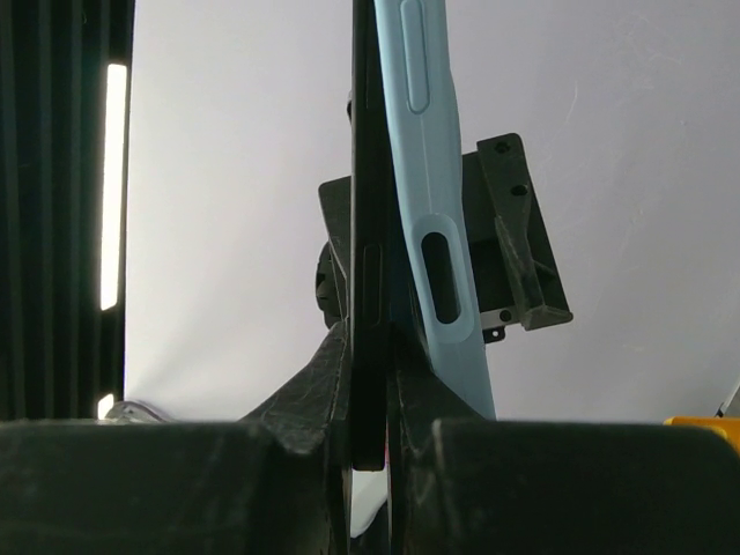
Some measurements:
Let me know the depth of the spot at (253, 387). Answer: 0.896 m
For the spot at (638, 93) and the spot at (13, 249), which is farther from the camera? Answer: the spot at (13, 249)
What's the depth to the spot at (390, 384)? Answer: 0.107 m
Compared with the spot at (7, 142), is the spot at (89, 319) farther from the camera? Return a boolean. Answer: true
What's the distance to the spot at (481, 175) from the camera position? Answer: 0.250 m
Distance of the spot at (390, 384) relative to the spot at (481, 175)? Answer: 0.169 m
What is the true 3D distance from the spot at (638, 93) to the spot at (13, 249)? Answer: 2.198 m
